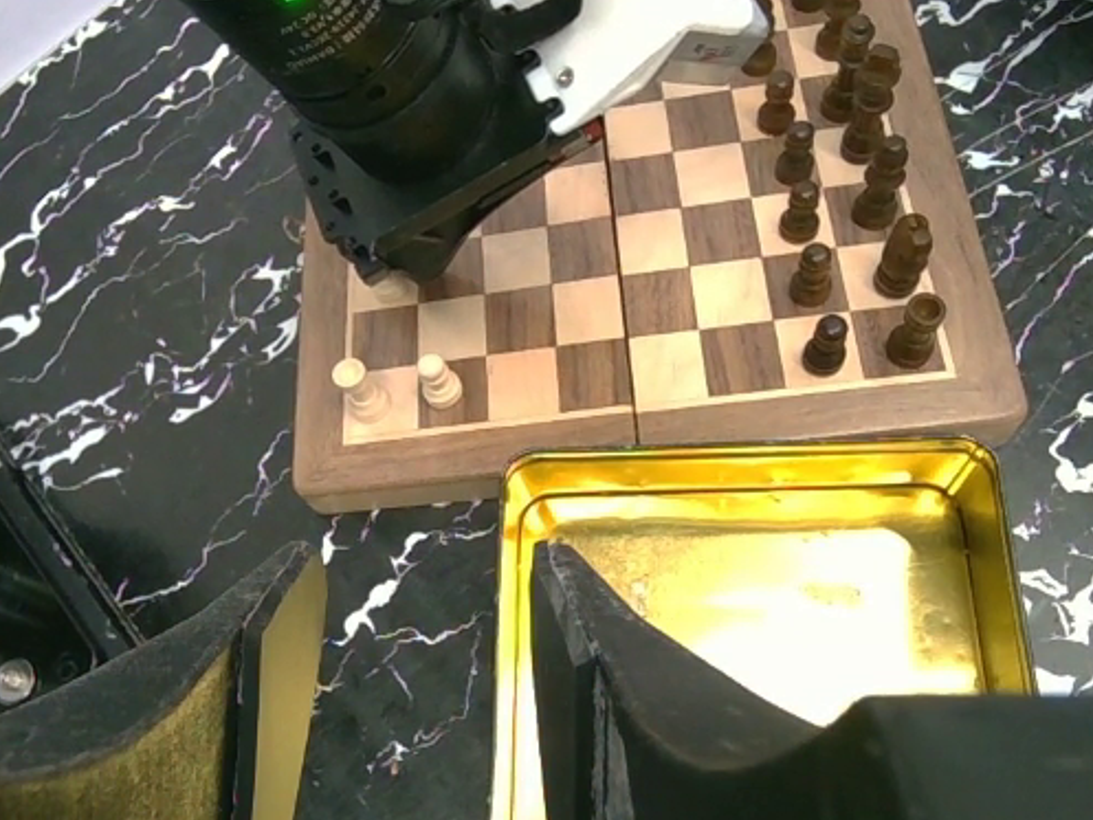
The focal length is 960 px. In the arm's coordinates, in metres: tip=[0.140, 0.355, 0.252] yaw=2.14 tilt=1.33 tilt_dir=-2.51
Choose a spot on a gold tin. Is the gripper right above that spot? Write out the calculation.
Gold tin: at (808, 557)
Spot straight below the gripper: (591, 764)
Gap right in the image ≈ 0.088 m
Gap up in the image ≈ 0.071 m
Image right, in the arm's axes = (cos(yaw), sin(yaw)) = (cos(2.14), sin(2.14)) = (-0.539, 0.842)
Image up, in the arm's axes = (-sin(yaw), cos(yaw)) = (-0.842, -0.539)
Move = gap right · image right + gap up · image up = 0.088 · (-0.539, 0.842) + 0.071 · (-0.842, -0.539) = (-0.107, 0.036) m
Goal = tip + move = (0.140, 0.355) + (-0.107, 0.036) = (0.033, 0.391) m
Length of the move = √((-0.107)² + 0.036²) = 0.113 m
Lined up (within 0.02 m)? 0.113 ≥ 0.02, so no
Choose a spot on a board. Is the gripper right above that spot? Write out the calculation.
Board: at (608, 315)
Spot straight below the gripper: (591, 764)
Gap right in the image ≈ 0.023 m
Gap up in the image ≈ 0.175 m
Image right, in the arm's axes = (cos(yaw), sin(yaw)) = (cos(2.14), sin(2.14)) = (-0.539, 0.842)
Image up, in the arm's axes = (-sin(yaw), cos(yaw)) = (-0.842, -0.539)
Move = gap right · image right + gap up · image up = 0.023 · (-0.539, 0.842) + 0.175 · (-0.842, -0.539) = (-0.160, -0.075) m
Goal = tip + move = (0.140, 0.355) + (-0.160, -0.075) = (-0.020, 0.280) m
Length of the move = √((-0.160)² + (-0.075)²) = 0.177 m
Lined up (within 0.02 m)? 0.177 ≥ 0.02, so no
